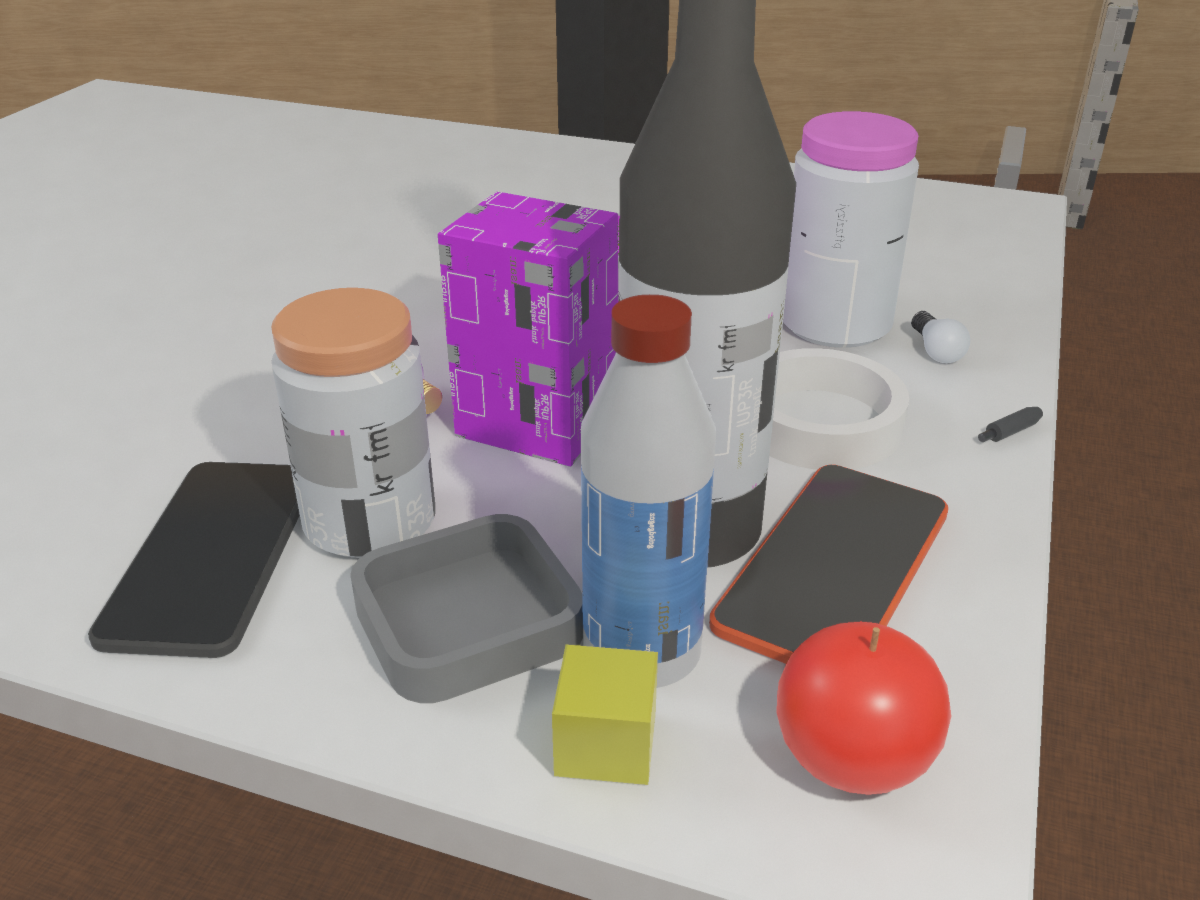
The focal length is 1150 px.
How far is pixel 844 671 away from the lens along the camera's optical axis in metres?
0.428

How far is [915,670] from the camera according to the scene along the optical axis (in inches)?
16.93

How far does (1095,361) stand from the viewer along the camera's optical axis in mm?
2209

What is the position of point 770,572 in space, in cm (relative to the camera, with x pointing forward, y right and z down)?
(55.3, 8.2, 5.9)

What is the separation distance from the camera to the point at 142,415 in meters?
0.684

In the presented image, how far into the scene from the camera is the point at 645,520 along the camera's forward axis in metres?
0.449

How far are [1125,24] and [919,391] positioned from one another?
2171mm

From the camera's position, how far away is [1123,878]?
1269 mm

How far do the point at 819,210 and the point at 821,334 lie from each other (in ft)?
0.274

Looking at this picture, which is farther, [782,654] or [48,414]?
[48,414]

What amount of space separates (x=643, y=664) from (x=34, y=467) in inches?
15.19

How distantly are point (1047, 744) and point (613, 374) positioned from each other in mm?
1201

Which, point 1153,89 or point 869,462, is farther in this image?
point 1153,89

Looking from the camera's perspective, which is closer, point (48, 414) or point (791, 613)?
point (791, 613)

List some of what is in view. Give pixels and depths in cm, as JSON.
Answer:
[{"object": "jar", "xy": [849, 227], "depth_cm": 69.8}, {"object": "cube", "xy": [605, 714], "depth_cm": 43.9}]

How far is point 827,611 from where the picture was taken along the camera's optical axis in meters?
0.530

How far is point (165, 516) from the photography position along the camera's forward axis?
590 mm

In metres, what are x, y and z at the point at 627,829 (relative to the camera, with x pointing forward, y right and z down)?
(0.441, 0.011, 0.146)
